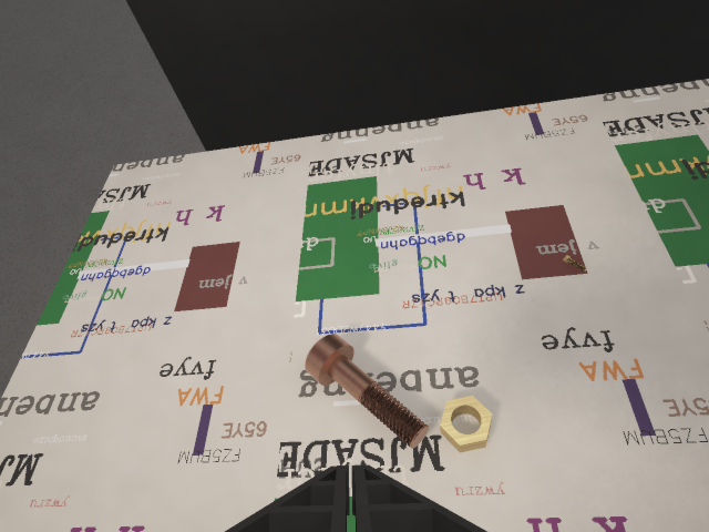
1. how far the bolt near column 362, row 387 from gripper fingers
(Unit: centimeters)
Roughly 13.2cm
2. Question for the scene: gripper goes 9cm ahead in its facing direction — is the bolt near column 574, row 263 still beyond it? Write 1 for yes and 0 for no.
1
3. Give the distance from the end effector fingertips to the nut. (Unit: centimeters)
Roughly 14.6cm
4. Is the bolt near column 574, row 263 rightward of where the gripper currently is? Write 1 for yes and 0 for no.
1
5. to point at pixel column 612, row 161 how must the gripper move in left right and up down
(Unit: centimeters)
21.1cm right and 15.0cm up
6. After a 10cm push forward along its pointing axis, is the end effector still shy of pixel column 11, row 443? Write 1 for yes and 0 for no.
1
